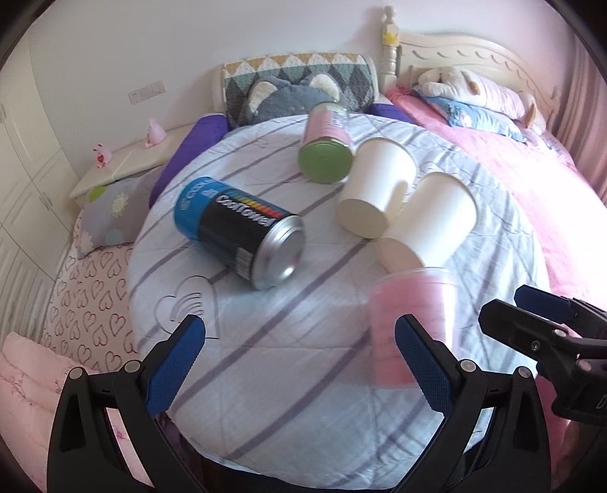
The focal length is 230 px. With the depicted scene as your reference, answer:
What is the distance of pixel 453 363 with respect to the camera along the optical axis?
0.213 feet

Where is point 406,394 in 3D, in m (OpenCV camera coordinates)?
(0.078, 0.104, 0.131)

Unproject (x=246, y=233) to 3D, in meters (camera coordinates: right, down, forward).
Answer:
(-0.036, -0.011, 0.159)

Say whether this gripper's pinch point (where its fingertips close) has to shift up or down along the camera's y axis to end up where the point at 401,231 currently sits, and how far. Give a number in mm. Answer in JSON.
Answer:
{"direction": "up", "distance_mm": 48}

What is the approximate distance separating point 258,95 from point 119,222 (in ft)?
2.596

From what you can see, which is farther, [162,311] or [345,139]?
[345,139]

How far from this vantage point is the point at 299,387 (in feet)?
0.470

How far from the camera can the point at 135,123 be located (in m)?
1.016

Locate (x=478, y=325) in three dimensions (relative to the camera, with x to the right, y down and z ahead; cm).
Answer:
(15.8, 6.6, 15.2)

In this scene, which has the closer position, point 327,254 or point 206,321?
point 206,321

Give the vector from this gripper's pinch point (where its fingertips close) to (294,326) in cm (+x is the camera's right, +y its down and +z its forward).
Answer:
(-0.3, 2.4, 4.2)

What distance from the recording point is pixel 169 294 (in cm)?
19.5

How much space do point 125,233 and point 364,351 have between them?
3.380 feet

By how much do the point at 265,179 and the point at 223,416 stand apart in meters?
0.266

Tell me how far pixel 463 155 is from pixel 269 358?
438mm

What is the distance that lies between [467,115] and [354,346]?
1142 millimetres

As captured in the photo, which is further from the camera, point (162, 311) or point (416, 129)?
point (416, 129)

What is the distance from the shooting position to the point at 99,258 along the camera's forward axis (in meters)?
0.803

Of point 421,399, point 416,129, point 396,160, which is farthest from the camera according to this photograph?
point 416,129

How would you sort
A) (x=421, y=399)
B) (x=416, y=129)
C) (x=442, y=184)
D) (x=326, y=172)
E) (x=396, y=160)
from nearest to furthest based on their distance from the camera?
1. (x=421, y=399)
2. (x=442, y=184)
3. (x=396, y=160)
4. (x=326, y=172)
5. (x=416, y=129)

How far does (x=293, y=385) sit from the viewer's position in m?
0.144

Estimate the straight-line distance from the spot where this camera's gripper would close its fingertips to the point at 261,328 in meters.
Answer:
0.057

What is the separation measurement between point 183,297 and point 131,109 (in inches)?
57.72

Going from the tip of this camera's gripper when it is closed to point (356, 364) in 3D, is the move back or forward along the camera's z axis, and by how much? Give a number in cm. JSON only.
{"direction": "forward", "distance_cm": 2.1}

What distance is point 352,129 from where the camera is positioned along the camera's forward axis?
369mm

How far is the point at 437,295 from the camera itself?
122mm

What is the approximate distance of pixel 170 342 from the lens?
8.0cm
